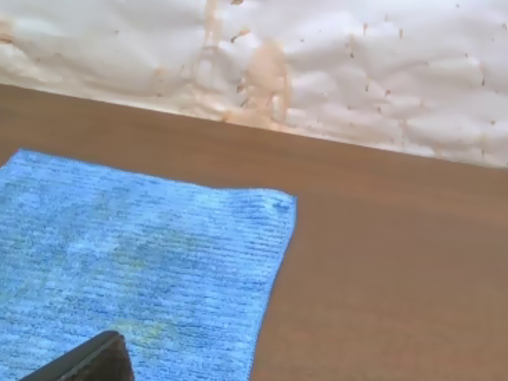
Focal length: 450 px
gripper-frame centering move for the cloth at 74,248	left 21.2cm and down 12.7cm
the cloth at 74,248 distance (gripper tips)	32.9cm
